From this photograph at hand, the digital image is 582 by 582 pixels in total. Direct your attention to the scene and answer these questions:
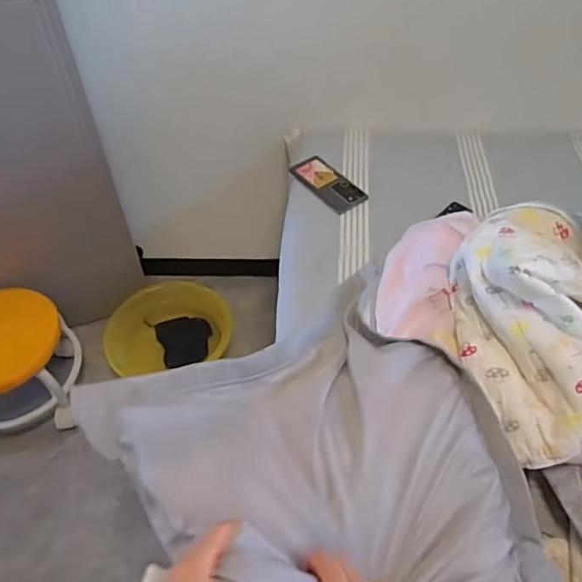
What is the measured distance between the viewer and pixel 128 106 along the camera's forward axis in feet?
4.467

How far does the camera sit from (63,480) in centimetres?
115.2

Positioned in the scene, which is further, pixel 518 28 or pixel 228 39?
pixel 228 39

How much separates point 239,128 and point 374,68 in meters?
0.377

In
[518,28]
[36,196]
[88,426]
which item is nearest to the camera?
[88,426]

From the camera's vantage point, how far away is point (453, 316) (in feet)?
2.417

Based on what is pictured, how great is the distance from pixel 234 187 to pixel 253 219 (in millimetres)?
100

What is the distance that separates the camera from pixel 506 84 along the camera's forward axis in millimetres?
1144

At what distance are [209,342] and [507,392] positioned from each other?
32.91 inches

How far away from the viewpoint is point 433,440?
558mm

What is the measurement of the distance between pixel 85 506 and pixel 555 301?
3.211 feet

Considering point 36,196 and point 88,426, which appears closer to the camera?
point 88,426

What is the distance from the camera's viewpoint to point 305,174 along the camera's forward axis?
3.417 feet

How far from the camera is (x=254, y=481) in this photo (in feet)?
1.673

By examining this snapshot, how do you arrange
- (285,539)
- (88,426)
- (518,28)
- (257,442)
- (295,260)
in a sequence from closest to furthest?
(285,539), (257,442), (88,426), (295,260), (518,28)

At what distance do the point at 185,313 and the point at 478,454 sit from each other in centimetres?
94.3

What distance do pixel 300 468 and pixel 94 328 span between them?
3.293 feet

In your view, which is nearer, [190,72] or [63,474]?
[63,474]

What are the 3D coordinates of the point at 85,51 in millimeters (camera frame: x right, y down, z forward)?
(-500, -584, 1286)

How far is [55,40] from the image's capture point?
91.0cm

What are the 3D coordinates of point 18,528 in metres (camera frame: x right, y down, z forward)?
(-0.538, 0.466, 1.107)

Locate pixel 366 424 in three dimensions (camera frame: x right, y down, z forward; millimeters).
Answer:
(77, 134, 560)

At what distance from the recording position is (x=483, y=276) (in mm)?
689
